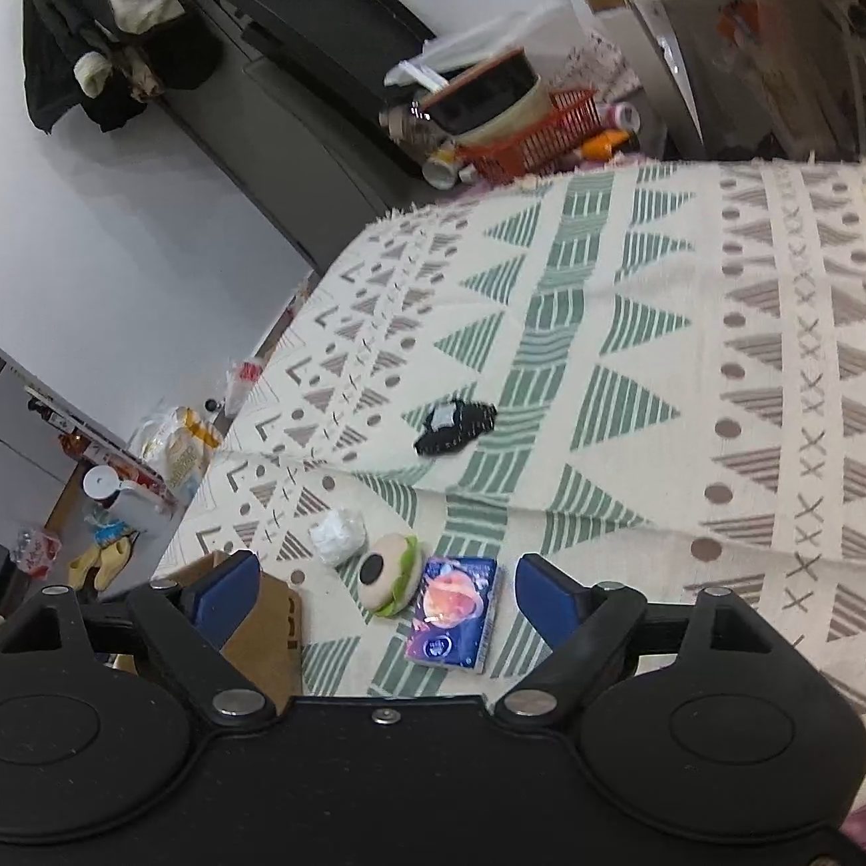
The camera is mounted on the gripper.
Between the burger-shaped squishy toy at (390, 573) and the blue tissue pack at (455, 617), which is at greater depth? The burger-shaped squishy toy.
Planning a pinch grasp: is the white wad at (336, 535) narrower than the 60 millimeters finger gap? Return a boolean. True
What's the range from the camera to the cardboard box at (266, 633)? 359 millimeters.
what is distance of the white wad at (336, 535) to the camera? 394 millimeters.
